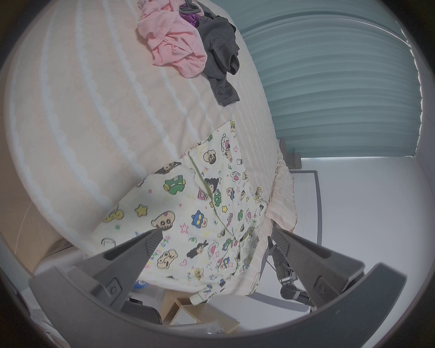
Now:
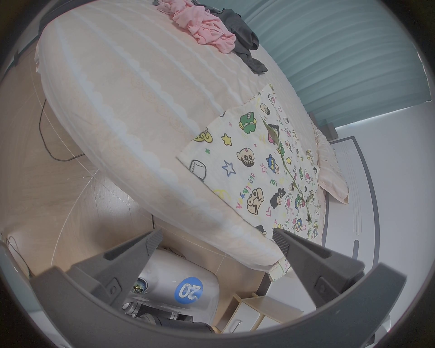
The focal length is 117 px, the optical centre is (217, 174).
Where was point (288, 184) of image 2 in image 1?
[217, 232]
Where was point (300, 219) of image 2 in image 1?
[227, 258]
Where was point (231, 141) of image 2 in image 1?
[147, 211]
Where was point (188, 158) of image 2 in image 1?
[99, 237]
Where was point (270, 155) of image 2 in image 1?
[198, 211]
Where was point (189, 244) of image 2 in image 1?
hidden
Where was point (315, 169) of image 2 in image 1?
[261, 206]
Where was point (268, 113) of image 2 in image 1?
[212, 162]
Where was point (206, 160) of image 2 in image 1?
[116, 236]
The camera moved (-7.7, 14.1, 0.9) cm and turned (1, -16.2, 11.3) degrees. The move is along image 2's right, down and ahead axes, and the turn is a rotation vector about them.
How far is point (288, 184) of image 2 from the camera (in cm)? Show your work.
In image 1: (217, 232)
Lens distortion: too large to triangulate
Depth ≈ 29.8 cm
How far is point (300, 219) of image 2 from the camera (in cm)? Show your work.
In image 1: (227, 258)
Lens distortion: too large to triangulate
Depth ≈ 32.5 cm
